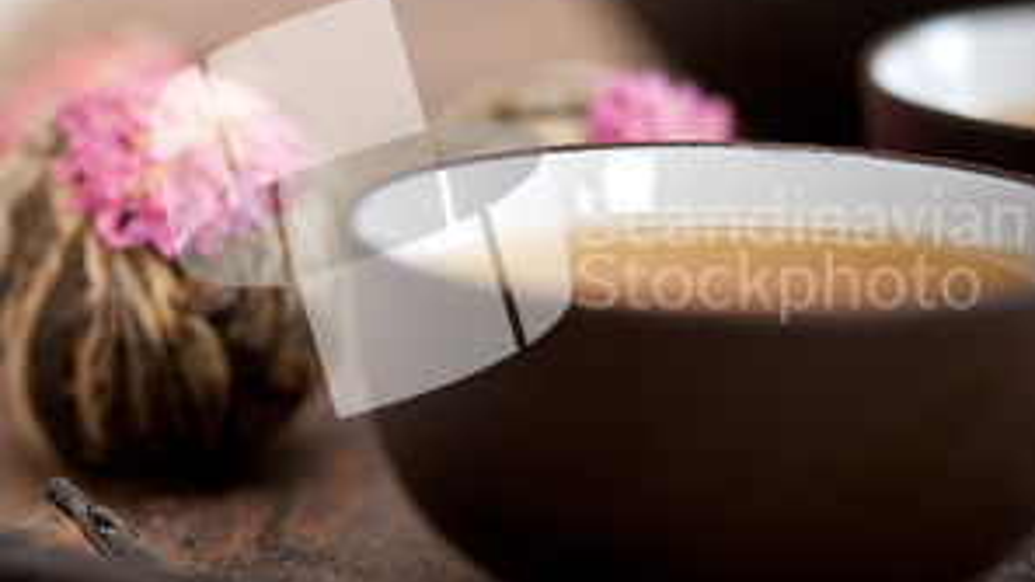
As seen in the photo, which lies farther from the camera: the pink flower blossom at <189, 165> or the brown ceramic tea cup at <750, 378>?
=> pink flower blossom
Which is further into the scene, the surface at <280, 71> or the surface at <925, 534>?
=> surface at <280, 71>
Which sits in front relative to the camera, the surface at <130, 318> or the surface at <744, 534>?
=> surface at <744, 534>
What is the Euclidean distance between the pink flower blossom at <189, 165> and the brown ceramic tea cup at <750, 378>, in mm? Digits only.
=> 91
